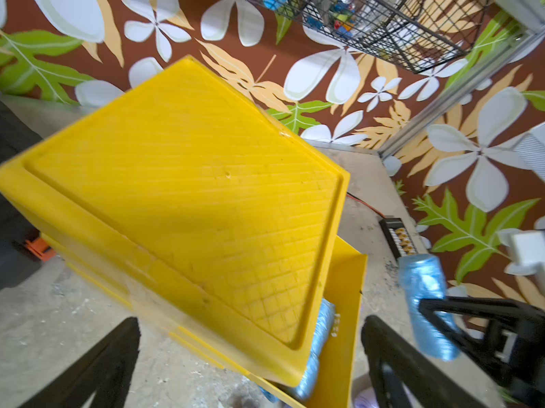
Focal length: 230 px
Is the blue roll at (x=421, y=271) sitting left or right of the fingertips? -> right
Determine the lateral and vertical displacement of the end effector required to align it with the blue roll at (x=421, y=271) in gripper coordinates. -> right by 18.6 cm and down by 9.3 cm
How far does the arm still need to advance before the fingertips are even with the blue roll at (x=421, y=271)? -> 13.2 cm
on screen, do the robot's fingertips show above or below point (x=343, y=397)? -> above
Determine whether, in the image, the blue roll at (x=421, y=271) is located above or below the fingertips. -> above
